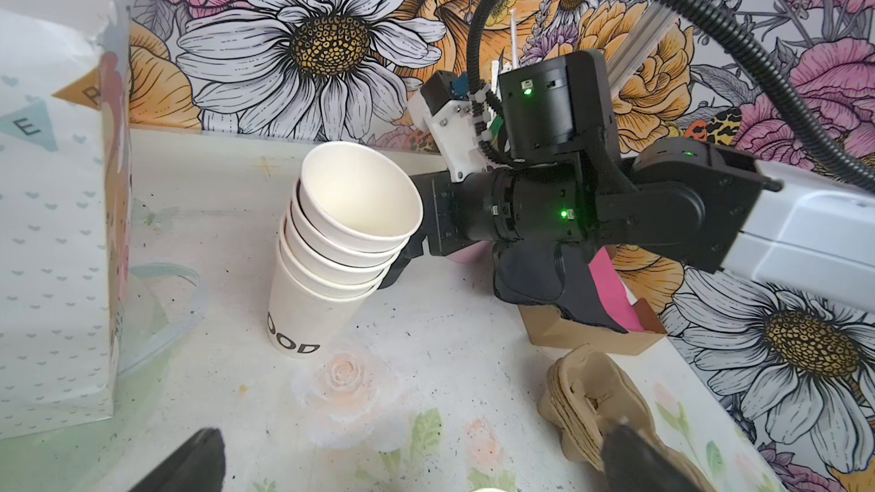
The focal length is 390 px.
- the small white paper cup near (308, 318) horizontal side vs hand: Left
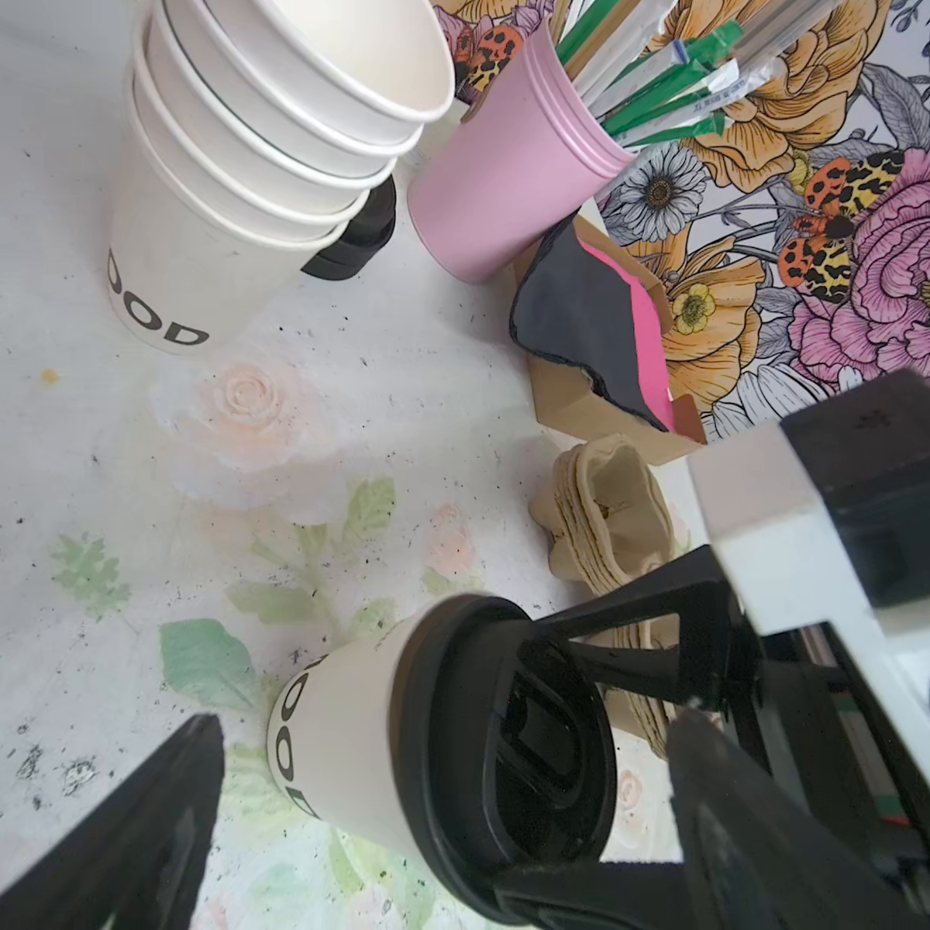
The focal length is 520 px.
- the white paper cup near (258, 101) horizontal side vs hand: Left
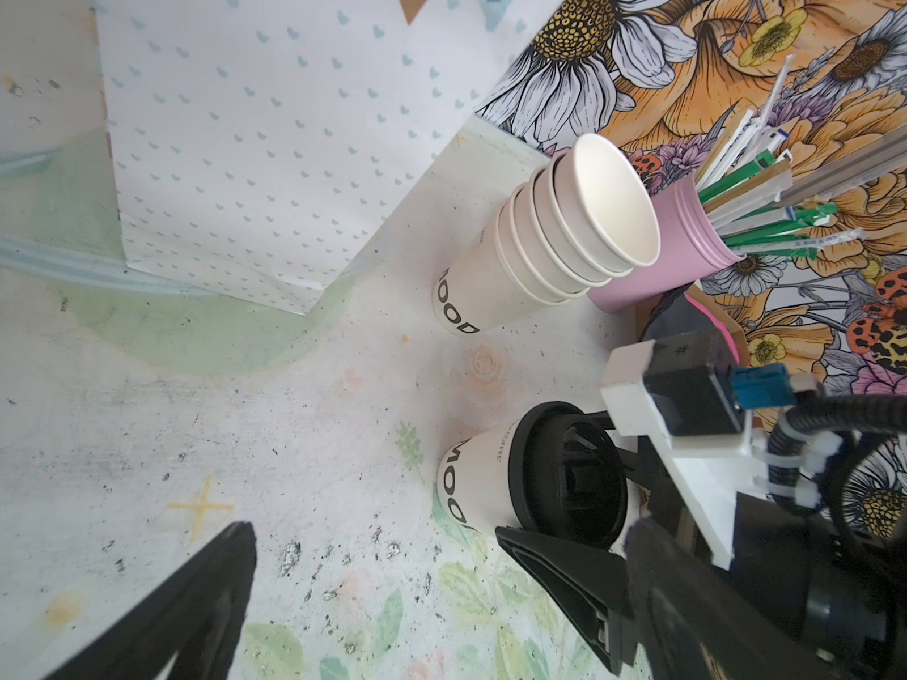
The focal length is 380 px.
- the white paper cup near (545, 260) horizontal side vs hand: Right
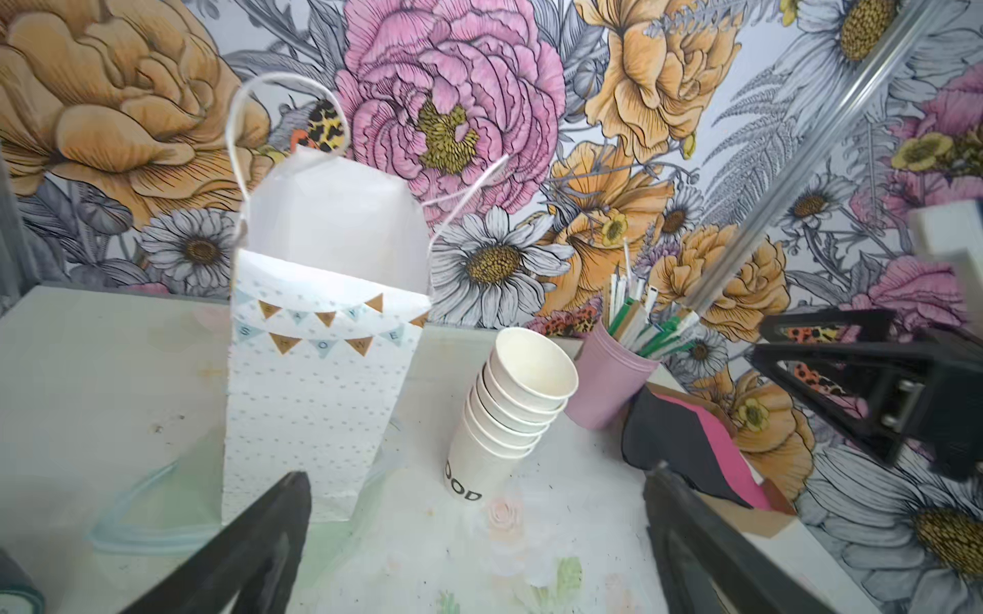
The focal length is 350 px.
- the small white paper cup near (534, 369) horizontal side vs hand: Right
